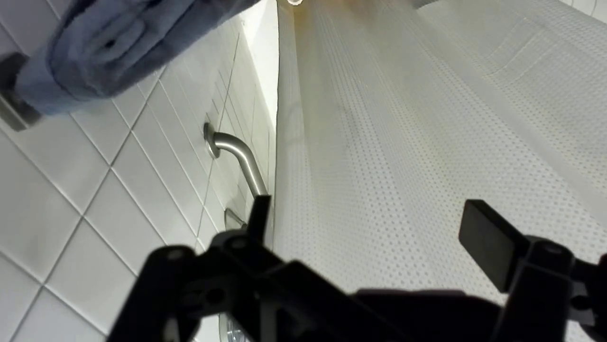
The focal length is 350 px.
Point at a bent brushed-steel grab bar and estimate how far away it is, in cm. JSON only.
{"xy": [220, 140], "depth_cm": 77.2}
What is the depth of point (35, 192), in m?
0.294
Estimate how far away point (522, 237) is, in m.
0.127
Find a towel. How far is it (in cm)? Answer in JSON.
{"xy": [119, 37], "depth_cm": 29.5}
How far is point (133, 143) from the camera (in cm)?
45.6
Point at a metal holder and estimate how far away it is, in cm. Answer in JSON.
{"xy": [20, 115], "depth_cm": 28.5}
